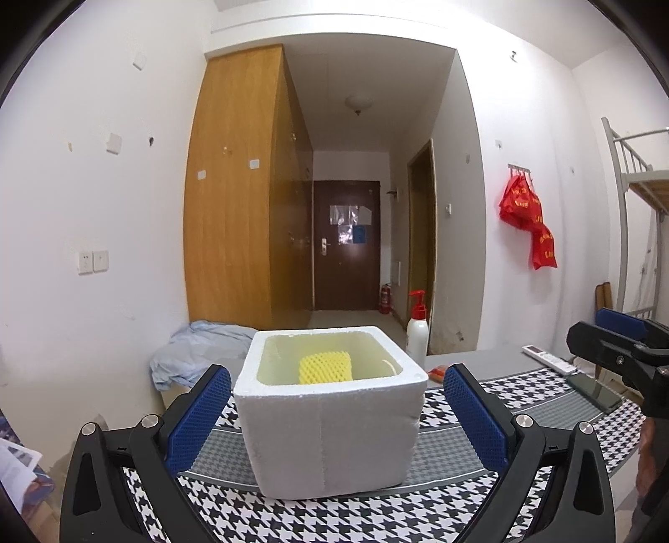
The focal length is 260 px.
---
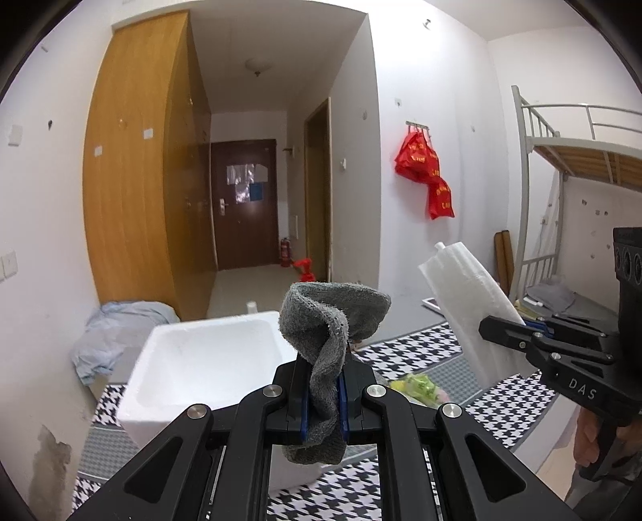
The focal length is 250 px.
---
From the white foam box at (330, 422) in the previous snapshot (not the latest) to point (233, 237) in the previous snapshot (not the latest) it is 1.44 m.
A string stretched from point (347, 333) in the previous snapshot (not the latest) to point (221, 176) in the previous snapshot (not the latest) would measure 1.45 m.
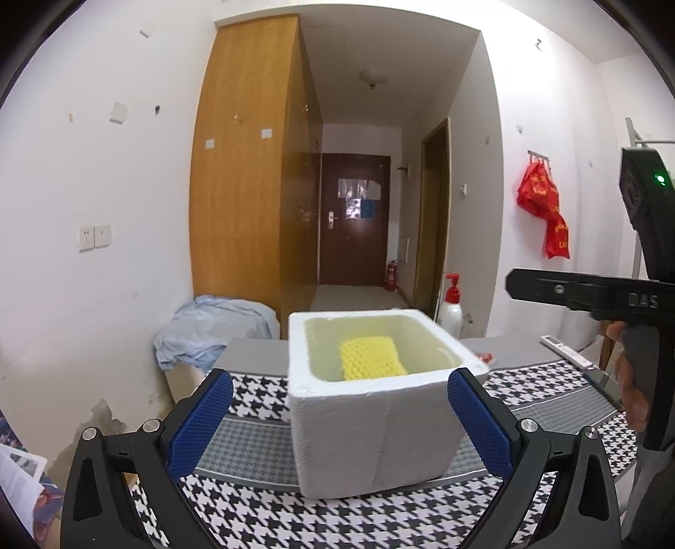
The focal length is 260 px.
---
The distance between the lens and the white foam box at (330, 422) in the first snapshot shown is 0.21 m.
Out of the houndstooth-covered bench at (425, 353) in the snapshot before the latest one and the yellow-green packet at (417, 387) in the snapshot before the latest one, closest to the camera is the yellow-green packet.
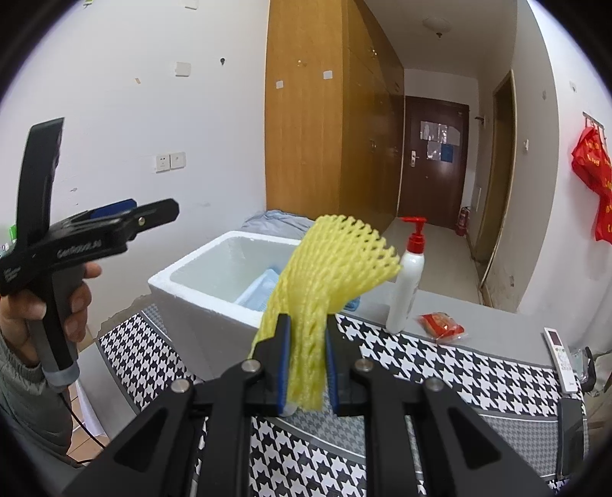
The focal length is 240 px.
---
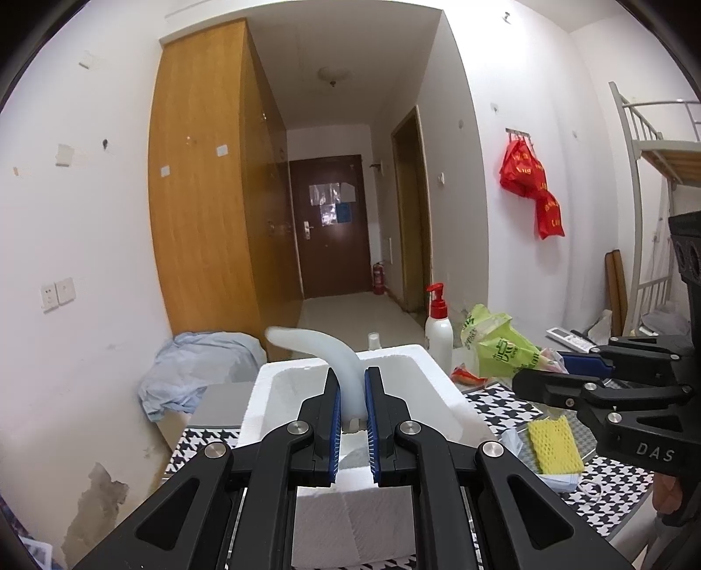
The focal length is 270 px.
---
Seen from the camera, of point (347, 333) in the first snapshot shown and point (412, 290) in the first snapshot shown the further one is point (412, 290) in the first snapshot shown.
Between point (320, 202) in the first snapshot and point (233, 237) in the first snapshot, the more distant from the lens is point (320, 202) in the first snapshot.
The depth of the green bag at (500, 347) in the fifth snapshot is 0.13 m.
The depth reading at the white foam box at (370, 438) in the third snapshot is 0.19 m.
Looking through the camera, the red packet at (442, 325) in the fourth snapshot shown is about 0.36 m away.
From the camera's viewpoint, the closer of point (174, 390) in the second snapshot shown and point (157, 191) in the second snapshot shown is point (174, 390) in the second snapshot shown.
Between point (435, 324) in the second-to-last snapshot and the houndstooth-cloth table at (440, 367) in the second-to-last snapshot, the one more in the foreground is the houndstooth-cloth table at (440, 367) in the second-to-last snapshot.
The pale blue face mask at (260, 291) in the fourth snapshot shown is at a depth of 0.32 m.
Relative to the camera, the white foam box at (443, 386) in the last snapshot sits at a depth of 0.22 m.
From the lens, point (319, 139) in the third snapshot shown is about 3.19 m away.
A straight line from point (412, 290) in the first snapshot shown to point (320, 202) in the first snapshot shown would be 2.00 m long.
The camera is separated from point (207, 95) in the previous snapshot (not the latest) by 1.00 m.
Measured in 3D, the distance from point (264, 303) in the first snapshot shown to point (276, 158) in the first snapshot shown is 0.92 m.
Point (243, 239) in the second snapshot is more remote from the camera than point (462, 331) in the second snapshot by 3.59 m.
